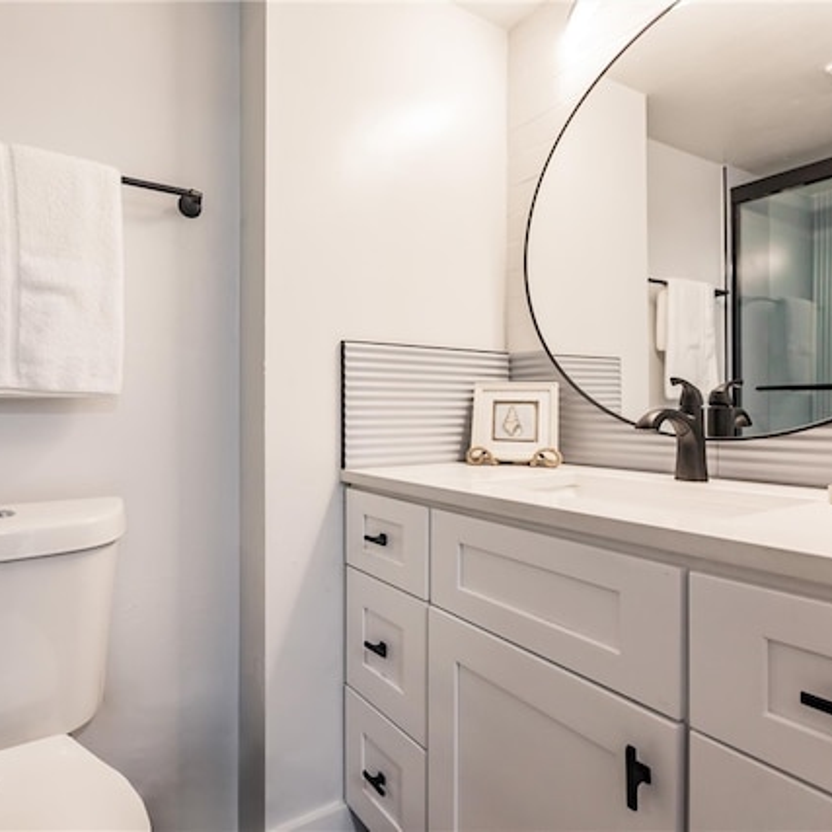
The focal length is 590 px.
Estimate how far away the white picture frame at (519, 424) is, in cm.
146.2
